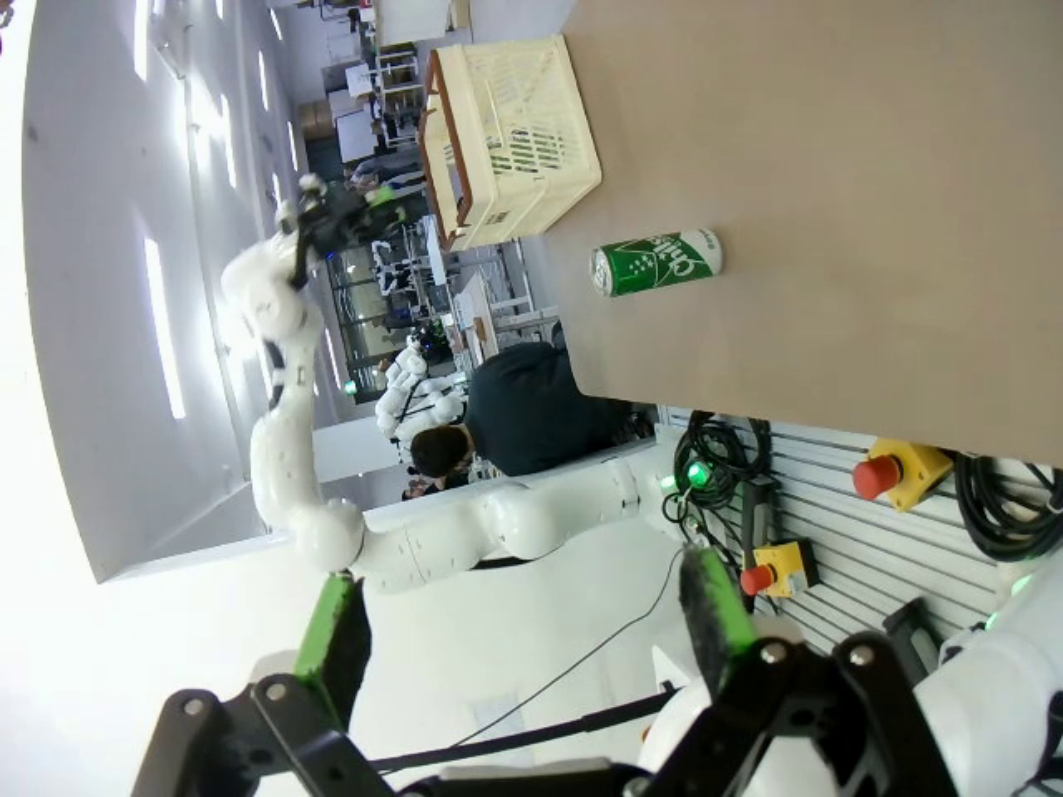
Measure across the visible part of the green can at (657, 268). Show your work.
Real size ~ 5.3 cm
Edge pixels: (651, 236), (661, 287)
Apparent size = sqrt((661 - 651)**2 + (287 - 236)**2) = 52 px
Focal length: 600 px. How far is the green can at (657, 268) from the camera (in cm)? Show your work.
Depth = focal length * real size / apparent size = 600 * 5.3 / 52 = 61.2 cm
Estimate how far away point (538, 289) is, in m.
4.466
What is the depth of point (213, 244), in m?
4.173
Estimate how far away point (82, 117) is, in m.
2.172
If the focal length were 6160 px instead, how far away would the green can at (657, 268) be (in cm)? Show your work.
Depth = focal length * real size / apparent size = 6160 * 5.3 / 52 = 627.8 cm
